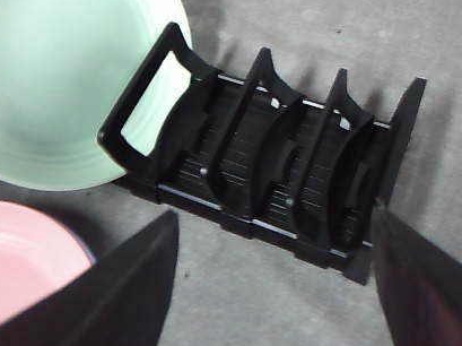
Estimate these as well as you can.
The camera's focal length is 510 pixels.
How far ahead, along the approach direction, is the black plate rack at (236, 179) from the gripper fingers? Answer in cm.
approx. 21.8cm
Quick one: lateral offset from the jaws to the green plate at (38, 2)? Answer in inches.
6.4in to the left
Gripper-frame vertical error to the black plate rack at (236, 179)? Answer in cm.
11.1cm down
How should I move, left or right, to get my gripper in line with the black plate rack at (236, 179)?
left
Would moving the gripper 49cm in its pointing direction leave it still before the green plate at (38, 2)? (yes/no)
no
